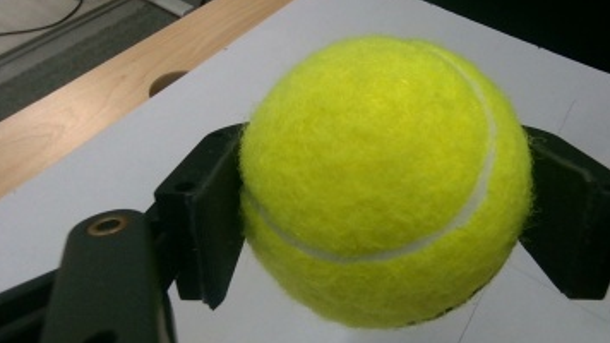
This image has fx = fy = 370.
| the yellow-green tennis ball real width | 7 cm |
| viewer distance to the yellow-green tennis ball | 7 cm |
